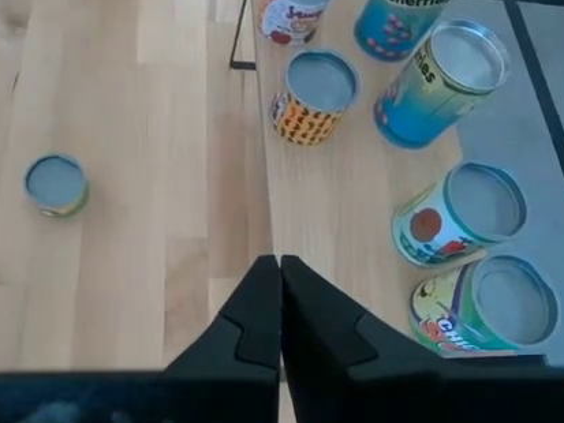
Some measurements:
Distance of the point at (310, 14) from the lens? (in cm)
41.1 centimeters
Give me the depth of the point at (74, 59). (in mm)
542 millimeters
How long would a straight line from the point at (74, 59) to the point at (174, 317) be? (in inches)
14.0 inches
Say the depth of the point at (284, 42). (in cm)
44.3 centimeters
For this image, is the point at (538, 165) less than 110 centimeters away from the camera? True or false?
false
